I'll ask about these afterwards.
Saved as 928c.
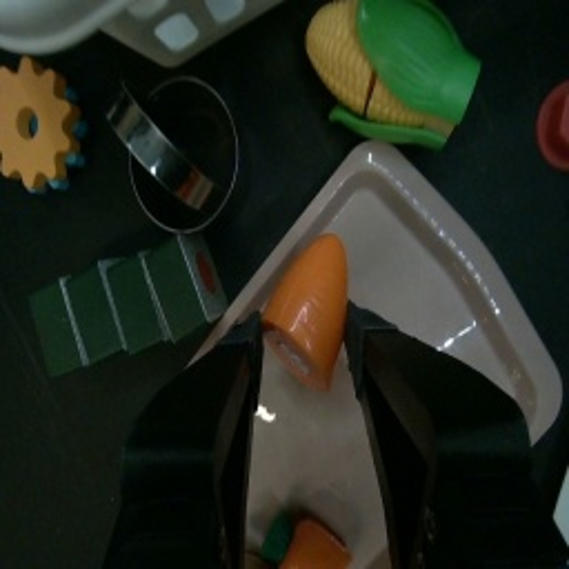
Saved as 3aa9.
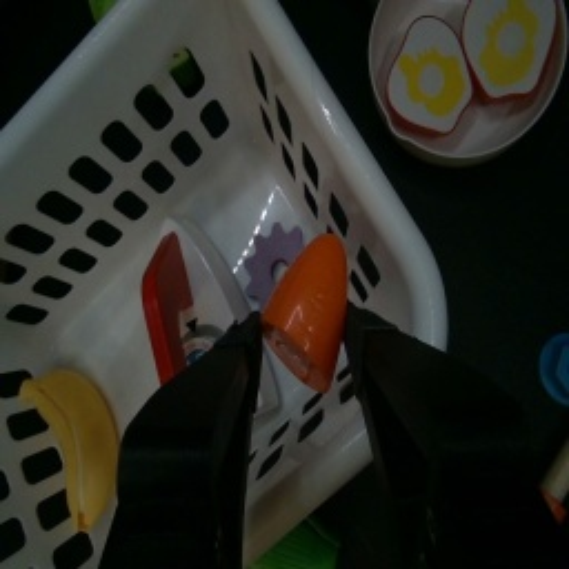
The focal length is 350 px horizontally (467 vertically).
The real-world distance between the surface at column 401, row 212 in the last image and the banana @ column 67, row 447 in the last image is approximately 25.6 centimeters.
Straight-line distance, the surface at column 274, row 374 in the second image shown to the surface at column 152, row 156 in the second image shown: 13.6 centimeters.
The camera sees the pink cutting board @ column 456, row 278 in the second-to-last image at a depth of 18.0 centimeters.
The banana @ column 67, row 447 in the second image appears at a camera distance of 24.8 centimeters.
